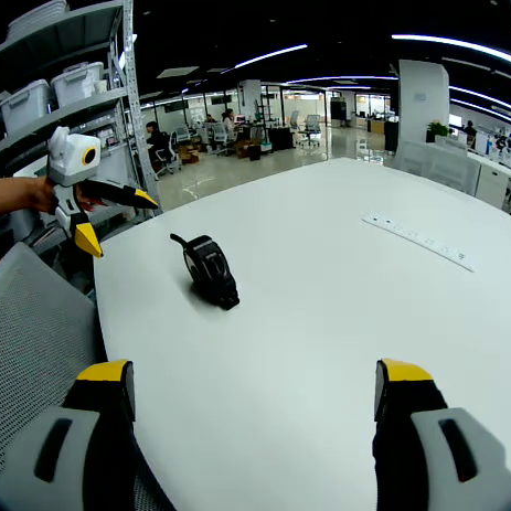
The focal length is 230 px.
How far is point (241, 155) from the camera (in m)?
4.566
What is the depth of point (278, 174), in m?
0.866
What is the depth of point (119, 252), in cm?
50.3
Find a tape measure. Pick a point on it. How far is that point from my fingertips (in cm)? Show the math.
Where the fingertips would meet: at (264, 360), depth ≈ 12.5 cm
Tape measure: at (211, 273), depth ≈ 31.5 cm
Ahead = object depth - fingertip depth = 31.5 - 12.5 = 19.0 cm
Right of the fingertips ≈ -6.7 cm
Down from the fingertips ≈ -3.5 cm
Distance = sqrt(ahead^2 + right^2 + down^2) = sqrt(19.0^2 + (-6.7)^2 + (-3.5)^2) = 20.4 cm
